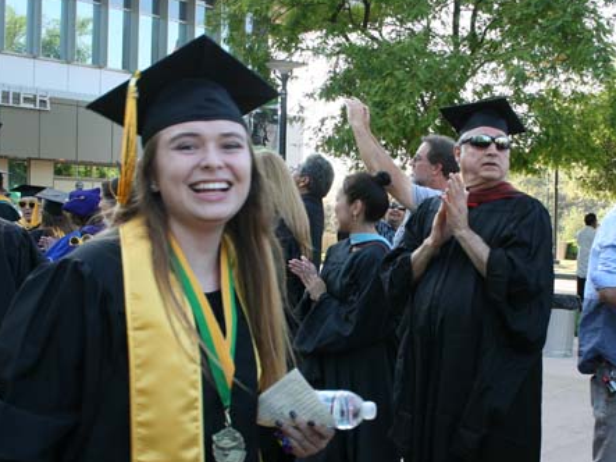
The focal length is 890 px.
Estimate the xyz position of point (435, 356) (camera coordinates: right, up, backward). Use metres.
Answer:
(0.59, -0.58, -4.07)

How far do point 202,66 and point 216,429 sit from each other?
92 centimetres

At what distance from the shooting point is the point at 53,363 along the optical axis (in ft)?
6.45

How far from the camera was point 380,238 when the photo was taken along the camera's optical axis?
501 centimetres

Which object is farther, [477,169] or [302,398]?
[477,169]

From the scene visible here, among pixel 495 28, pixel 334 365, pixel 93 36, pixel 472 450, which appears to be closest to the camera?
pixel 472 450

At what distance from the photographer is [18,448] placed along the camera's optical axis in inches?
75.1

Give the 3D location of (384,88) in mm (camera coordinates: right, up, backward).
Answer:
(1101, 2045, -12844)

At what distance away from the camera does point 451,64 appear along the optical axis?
12.7 metres

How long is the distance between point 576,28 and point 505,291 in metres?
9.52

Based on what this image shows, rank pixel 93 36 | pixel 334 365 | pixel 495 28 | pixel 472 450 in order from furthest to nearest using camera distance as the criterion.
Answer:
pixel 93 36, pixel 495 28, pixel 334 365, pixel 472 450

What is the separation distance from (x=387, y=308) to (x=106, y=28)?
23.5m

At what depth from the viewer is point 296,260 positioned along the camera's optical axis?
5152 millimetres

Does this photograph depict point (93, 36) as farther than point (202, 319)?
Yes

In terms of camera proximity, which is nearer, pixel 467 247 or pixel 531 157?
pixel 467 247

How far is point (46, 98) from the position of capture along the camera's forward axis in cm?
2548

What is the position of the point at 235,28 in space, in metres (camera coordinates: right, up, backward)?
(-1.25, 3.53, -15.85)

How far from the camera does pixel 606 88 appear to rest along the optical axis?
531 inches

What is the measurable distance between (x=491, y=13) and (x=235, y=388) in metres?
12.0

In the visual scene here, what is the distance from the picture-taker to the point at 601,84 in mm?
13374

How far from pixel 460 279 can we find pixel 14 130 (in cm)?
2267

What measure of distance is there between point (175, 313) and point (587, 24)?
1190cm

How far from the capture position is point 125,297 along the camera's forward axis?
80.4 inches
